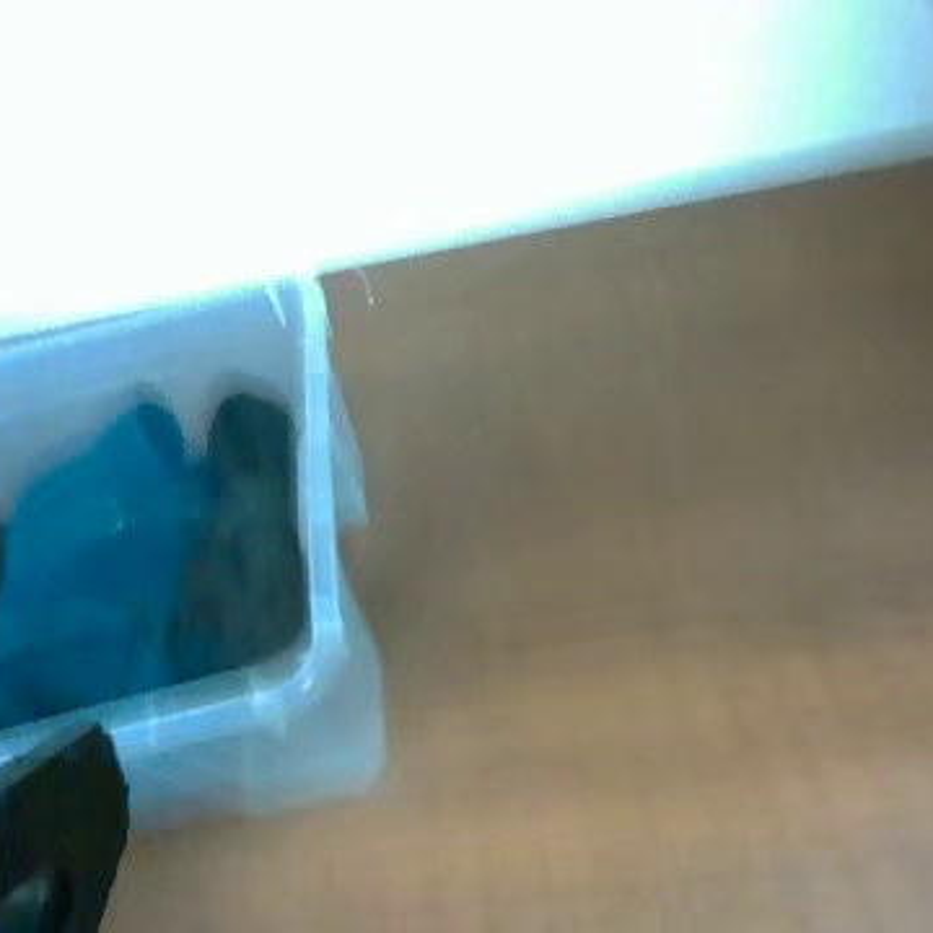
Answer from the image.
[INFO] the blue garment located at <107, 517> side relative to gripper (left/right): left
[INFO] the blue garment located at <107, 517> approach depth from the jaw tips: 34.1 cm
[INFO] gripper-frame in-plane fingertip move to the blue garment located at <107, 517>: left by 23.6 cm and down by 15.1 cm
